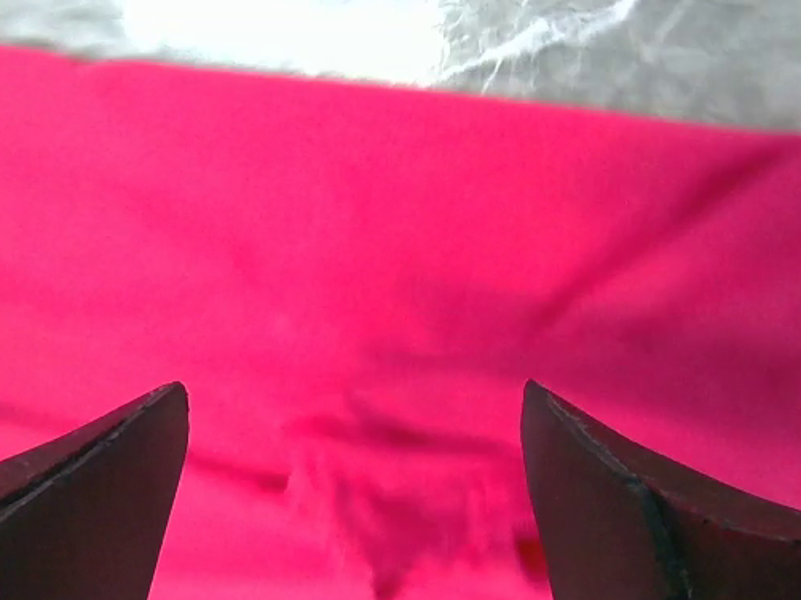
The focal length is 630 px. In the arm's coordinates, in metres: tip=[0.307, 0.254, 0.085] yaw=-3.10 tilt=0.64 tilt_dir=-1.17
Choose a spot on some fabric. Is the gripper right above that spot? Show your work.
Fabric: at (351, 262)
Going straight down, the gripper lands at: (410, 325)
Offset right in the picture ≈ -0.020 m
Offset up in the picture ≈ 0.021 m
Picture right, in the arm's axes = (cos(yaw), sin(yaw)) = (cos(-3.10), sin(-3.10)) = (-0.999, -0.042)
Picture up, in the arm's axes = (-sin(yaw), cos(yaw)) = (0.042, -0.999)
Move = offset right × picture right + offset up × picture up = -0.020 × (-0.999, -0.042) + 0.021 × (0.042, -0.999) = (0.021, -0.020) m
Target = tip + move = (0.307, 0.254) + (0.021, -0.020) = (0.328, 0.234) m
Distance to move = √(0.021² + (-0.020)²) = 0.029 m
Lined up (within 0.02 m)? 0.029 ≥ 0.02, so no
